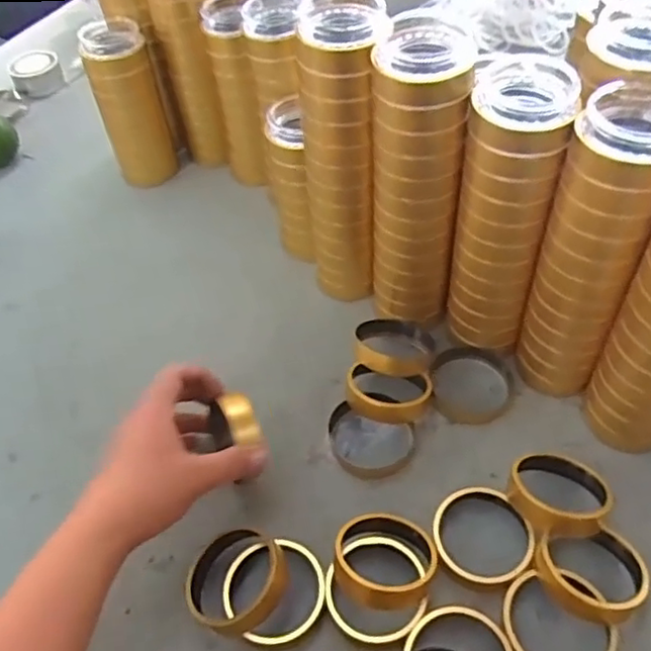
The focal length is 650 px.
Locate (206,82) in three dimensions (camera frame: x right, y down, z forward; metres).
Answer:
(-0.131, -0.267, 0.714)

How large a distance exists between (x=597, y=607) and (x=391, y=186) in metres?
0.323

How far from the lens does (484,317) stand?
21.63 inches

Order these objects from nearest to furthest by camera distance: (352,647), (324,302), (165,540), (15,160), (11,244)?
(352,647)
(165,540)
(324,302)
(11,244)
(15,160)

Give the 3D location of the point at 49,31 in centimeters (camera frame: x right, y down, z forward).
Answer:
(-44.3, -47.0, 103.9)

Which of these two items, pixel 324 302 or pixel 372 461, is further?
pixel 324 302

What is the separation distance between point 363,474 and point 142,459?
7.07 inches

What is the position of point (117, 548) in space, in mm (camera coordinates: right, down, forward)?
(-127, 136, 397)

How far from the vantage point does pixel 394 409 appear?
20.64 inches

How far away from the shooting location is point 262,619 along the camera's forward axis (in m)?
0.430

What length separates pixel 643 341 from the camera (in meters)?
0.438

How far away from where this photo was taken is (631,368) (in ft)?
1.511

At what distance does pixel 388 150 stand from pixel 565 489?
0.957 feet

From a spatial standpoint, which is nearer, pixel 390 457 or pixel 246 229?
pixel 390 457

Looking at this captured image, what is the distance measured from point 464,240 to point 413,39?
14.9 cm

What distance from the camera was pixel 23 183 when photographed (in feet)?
2.622

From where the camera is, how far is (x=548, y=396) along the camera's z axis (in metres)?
0.546

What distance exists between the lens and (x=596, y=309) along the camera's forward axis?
1.559 ft

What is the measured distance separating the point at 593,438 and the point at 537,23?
659 millimetres

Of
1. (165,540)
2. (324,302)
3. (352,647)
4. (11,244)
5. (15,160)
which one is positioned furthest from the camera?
(15,160)

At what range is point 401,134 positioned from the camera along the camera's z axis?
45.8cm

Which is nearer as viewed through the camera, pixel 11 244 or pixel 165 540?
pixel 165 540

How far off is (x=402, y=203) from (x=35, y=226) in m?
0.475
